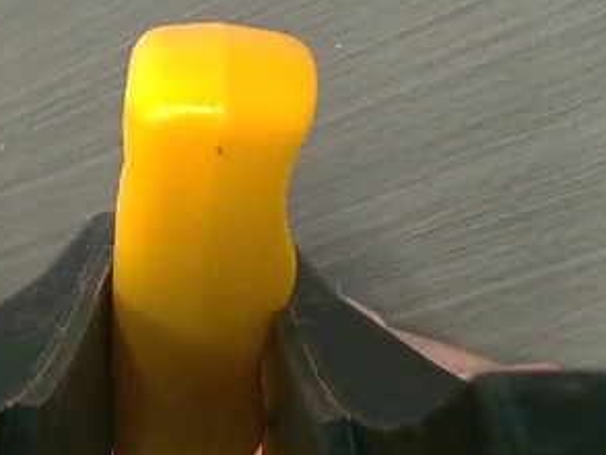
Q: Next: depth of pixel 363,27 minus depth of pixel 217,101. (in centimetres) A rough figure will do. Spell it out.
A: Thirty centimetres.
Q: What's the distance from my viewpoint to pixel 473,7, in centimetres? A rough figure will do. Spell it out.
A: Thirty-seven centimetres.
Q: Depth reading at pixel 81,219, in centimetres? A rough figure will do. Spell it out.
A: Forty-one centimetres.
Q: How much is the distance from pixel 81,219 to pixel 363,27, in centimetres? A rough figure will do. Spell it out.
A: Seventeen centimetres.
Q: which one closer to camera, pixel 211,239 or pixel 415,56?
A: Pixel 211,239.
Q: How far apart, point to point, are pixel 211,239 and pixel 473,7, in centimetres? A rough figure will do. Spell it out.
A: Thirty-one centimetres.
